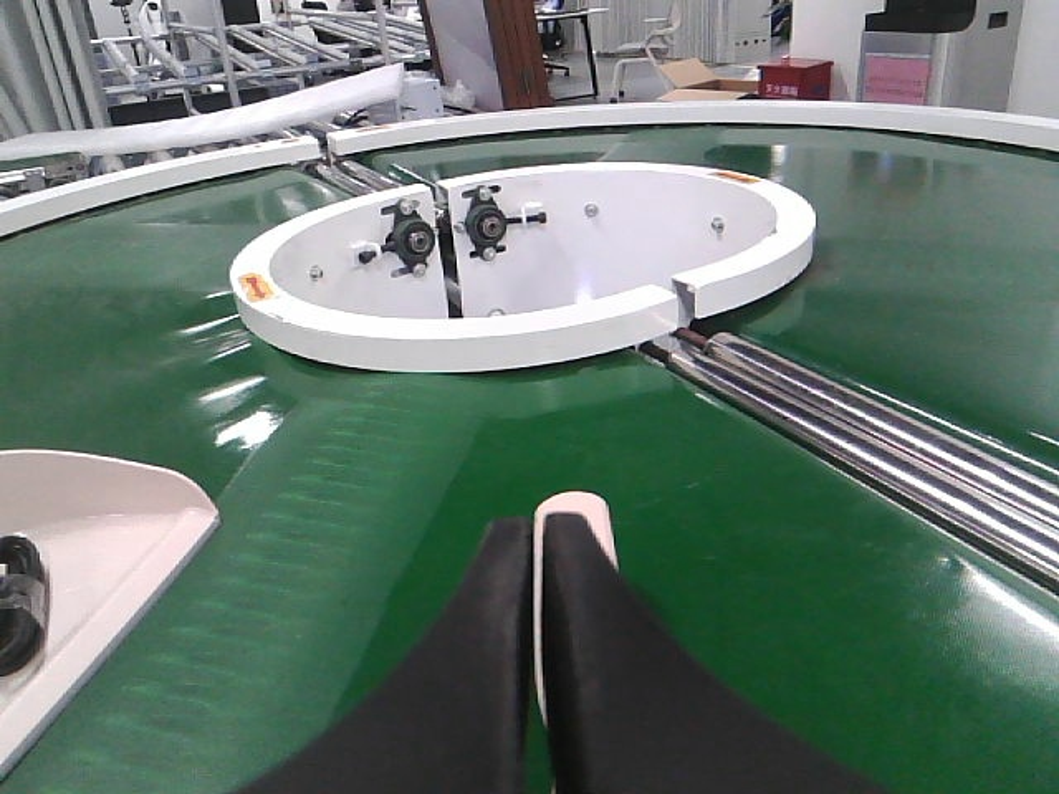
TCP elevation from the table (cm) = 22.1
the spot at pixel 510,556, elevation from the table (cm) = 22.8
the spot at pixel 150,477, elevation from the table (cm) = 2.8
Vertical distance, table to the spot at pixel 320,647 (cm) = 0.0
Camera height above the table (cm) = 30.1
